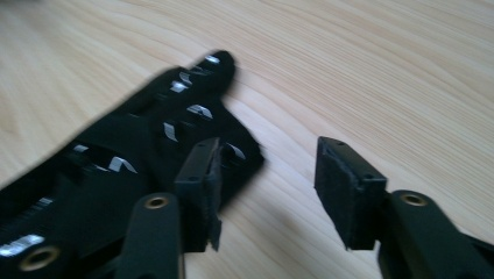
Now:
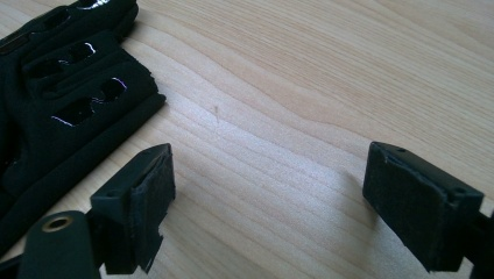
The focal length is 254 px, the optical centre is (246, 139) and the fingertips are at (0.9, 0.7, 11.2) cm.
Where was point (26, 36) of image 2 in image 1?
[152, 96]
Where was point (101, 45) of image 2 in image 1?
[216, 111]
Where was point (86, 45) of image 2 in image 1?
[205, 110]
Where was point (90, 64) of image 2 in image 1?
[208, 128]
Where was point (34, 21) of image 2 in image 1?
[157, 81]
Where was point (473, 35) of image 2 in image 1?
out of view
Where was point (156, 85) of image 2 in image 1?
[259, 149]
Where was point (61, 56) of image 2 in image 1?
[184, 119]
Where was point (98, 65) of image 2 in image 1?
[214, 130]
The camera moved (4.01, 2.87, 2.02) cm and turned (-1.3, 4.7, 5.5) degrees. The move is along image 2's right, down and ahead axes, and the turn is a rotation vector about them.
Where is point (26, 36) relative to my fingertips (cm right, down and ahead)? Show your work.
Same point in image 1: (152, 96)
Lens distortion: small
Without the rotation = (152, 96) rotated by (1.3, -4.7, -5.5) degrees = (123, 99)
Parallax in x = 123 - 26 = 97 px
Pixels from centre = 123 - 246 = -123 px
Depth = (focal length * move right - pixels from centre * move ahead) / parallax = (254 * 4.01 - (-123) * 2.02) / 97 = (1018.54 - (-248.46)) / 97 = 1267 / 97 = 13.1 cm
Right of the camera: about -11.5 cm
Down from the camera: about -5.4 cm
Offset = (right, down, depth) - fingertips = (-11.5, -5.4, 13.1) - (0.9, 0.7, 11.2) = (-12.4, -6.1, 1.9) cm
If I closed now, would that point be between the fingertips? no
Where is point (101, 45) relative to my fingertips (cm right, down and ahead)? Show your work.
Same point in image 1: (216, 111)
Lens distortion: small
Without the rotation = (216, 111) rotated by (1.3, -4.7, -5.5) degrees = (192, 109)
Parallax in x = 192 - 101 = 91 px
Pixels from centre = 192 - 246 = -54 px
Depth = (focal length * move right - pixels from centre * move ahead) / parallax = (254 * 4.01 - (-54) * 2.02) / 91 = (1018.54 - (-109.08)) / 91 = 1127.62 / 91 = 12.4 cm
Right of the camera = (x - centre x) * depth / focal length = (101 - 246) * 12.4 / 254 = -7.1 cm
Down from the camera = (y - centre y) * depth / focal length = (45 - 139) * 12.4 / 254 = -4.6 cm
Offset = (right, down, depth) - fingertips = (-7.1, -4.6, 12.4) - (0.9, 0.7, 11.2) = (-8.0, -5.3, 1.2) cm
If I closed now, would that point be between the fingertips? no
